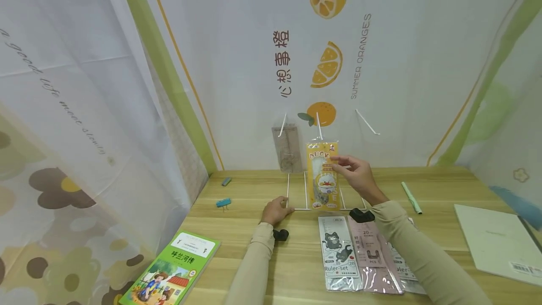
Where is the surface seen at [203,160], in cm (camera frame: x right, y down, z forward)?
(-27.6, 3.4, 80.1)

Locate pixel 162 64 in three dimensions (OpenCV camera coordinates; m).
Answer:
(-0.295, -0.265, 0.533)

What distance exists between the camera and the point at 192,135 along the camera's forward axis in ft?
2.265

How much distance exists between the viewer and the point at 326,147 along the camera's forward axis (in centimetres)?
51.9

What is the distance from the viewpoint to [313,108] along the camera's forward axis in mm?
653

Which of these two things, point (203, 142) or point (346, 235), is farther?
point (203, 142)

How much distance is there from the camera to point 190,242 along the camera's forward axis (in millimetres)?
589

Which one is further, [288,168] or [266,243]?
[288,168]

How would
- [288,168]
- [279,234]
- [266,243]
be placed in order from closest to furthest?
[266,243] < [279,234] < [288,168]

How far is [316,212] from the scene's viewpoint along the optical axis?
0.625m

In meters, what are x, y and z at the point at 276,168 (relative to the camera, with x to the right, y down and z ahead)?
(0.020, 0.079, 0.885)

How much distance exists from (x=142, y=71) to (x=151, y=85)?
3.8 cm

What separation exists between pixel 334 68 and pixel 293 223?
0.526 meters

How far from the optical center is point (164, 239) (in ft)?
2.063

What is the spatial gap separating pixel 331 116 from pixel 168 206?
0.636 m

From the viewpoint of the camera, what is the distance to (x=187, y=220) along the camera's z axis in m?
0.675

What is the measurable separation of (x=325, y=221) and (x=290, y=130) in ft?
1.086

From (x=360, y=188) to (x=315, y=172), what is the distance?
124mm

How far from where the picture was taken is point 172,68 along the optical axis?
0.539 meters

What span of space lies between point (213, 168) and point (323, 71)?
606 millimetres

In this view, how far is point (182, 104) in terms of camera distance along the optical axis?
0.604 metres

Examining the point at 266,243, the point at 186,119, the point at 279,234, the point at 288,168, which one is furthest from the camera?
the point at 288,168

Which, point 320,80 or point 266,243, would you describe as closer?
point 266,243
